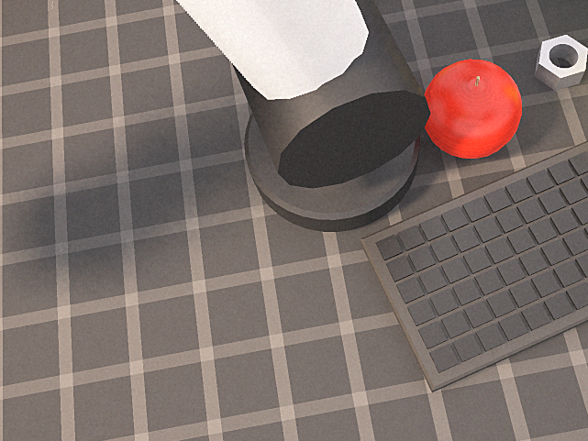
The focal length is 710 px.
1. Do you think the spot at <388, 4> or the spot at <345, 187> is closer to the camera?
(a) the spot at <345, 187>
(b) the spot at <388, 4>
a
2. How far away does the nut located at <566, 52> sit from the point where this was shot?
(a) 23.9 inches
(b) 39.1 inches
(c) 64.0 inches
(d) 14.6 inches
a
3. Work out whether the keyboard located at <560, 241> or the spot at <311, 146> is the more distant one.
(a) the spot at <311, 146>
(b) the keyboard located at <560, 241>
b
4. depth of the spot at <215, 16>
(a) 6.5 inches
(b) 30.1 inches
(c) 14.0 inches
c
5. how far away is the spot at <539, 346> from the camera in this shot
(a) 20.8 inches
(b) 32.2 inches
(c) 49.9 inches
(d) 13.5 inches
a
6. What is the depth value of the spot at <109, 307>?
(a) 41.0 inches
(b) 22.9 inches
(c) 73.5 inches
b
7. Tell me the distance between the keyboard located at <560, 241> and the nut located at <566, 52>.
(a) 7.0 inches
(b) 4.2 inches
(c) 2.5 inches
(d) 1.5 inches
a
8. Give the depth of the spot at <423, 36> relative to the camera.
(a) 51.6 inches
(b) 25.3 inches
b
